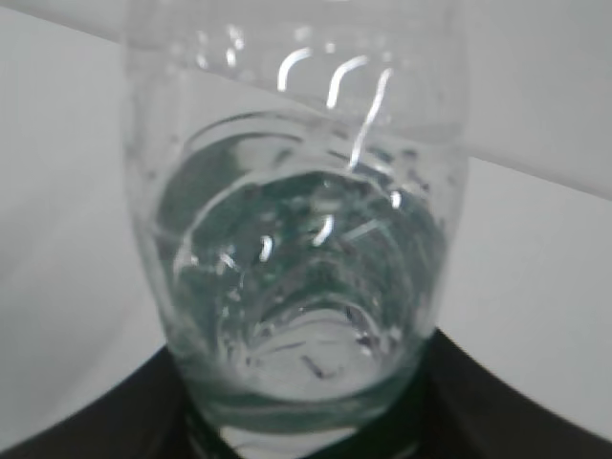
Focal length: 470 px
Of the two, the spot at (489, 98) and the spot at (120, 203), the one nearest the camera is the spot at (120, 203).
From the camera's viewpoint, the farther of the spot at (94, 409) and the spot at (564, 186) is the spot at (564, 186).
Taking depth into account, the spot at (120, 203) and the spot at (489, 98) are 398 millimetres apart.
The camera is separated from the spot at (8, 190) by 405 millimetres.
